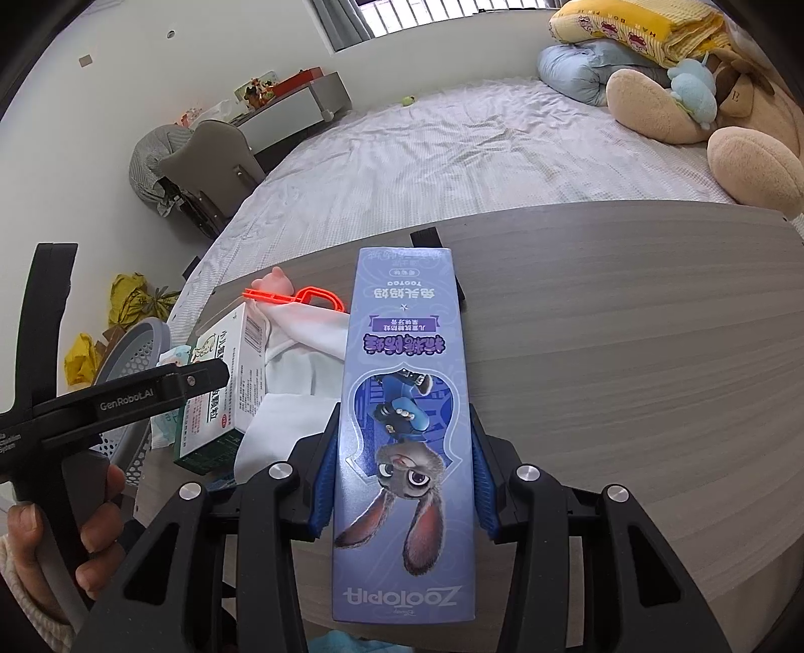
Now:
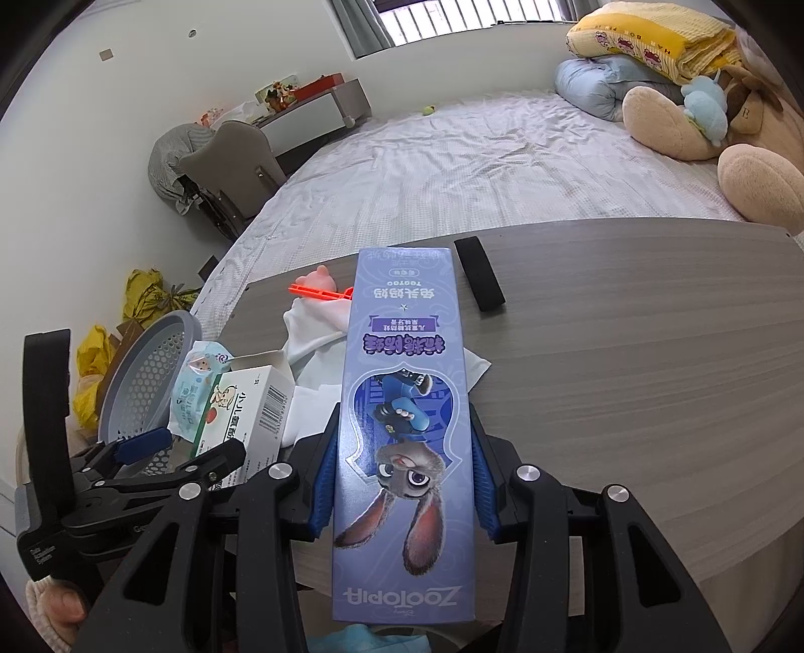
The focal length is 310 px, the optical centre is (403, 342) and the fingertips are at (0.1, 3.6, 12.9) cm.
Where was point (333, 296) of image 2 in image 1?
[285, 300]
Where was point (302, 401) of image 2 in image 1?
[267, 407]
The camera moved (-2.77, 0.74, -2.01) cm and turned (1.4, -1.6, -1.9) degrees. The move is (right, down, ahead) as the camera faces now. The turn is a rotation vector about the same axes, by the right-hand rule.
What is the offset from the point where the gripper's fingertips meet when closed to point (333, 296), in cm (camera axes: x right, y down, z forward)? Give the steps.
Same point in image 1: (285, 300)
Lens distortion: too large to triangulate
Estimated depth ≈ 25.8 cm
Right of the camera ≈ -6.0 cm
Down from the camera ≈ -3.9 cm
From the fingertips = (right, down, depth) - fingertips = (-6.0, -3.9, 25.8) - (0.1, 3.6, 12.9) = (-6.1, -7.5, 12.9) cm
Between the fingers? no
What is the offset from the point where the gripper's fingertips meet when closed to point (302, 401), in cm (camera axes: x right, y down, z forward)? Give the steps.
Same point in image 1: (267, 407)
Lens distortion: too large to triangulate
Estimated depth ≈ 21.6 cm
Right of the camera ≈ -7.4 cm
Down from the camera ≈ 4.3 cm
From the fingertips = (right, down, depth) - fingertips = (-7.4, 4.3, 21.6) - (0.1, 3.6, 12.9) = (-7.5, 0.7, 8.7) cm
Between the fingers? no
